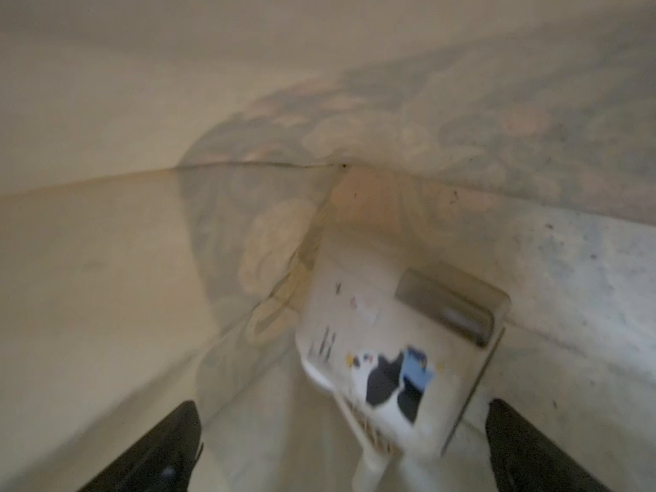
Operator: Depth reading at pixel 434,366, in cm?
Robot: 9.6
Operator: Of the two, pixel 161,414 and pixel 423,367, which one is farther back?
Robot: pixel 161,414
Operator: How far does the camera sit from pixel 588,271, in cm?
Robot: 9.9
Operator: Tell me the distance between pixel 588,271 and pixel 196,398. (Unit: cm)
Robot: 16.2
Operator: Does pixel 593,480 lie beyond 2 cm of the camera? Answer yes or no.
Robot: yes
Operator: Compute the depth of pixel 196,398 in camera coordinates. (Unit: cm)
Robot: 12.7
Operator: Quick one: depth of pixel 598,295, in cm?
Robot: 9.9
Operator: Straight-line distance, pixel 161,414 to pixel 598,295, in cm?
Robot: 17.2
